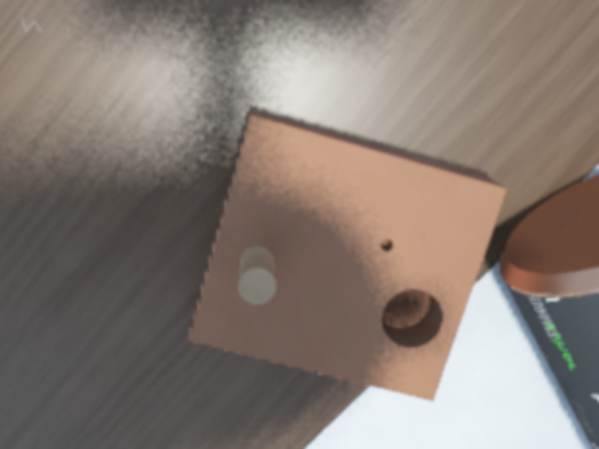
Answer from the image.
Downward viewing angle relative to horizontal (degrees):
76
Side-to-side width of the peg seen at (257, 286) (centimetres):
1
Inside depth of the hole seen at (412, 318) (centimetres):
2
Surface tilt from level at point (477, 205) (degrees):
0
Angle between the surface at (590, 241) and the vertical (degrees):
0
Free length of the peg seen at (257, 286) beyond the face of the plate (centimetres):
2
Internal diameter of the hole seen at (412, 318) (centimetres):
2
